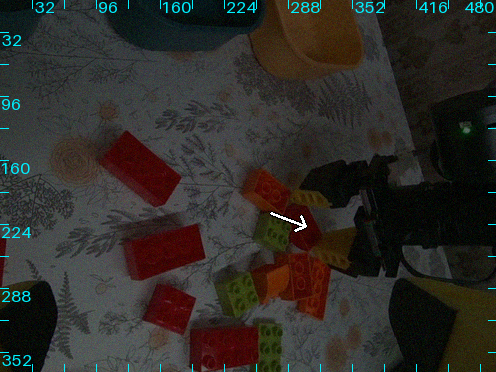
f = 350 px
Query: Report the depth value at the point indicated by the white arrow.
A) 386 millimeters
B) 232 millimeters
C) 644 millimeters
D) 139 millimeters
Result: A
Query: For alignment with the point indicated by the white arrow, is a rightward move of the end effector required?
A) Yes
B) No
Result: A
